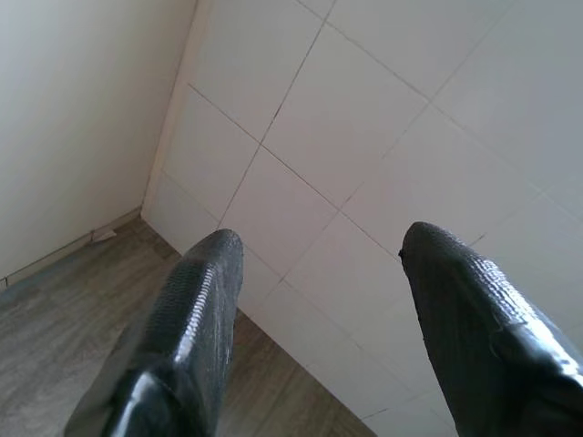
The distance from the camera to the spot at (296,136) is 28 inches.
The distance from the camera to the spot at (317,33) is 23 inches.
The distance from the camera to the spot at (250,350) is 37 inches.
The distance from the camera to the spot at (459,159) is 22 inches.
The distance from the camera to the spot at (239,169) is 32 inches.
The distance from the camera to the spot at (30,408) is 28 inches.
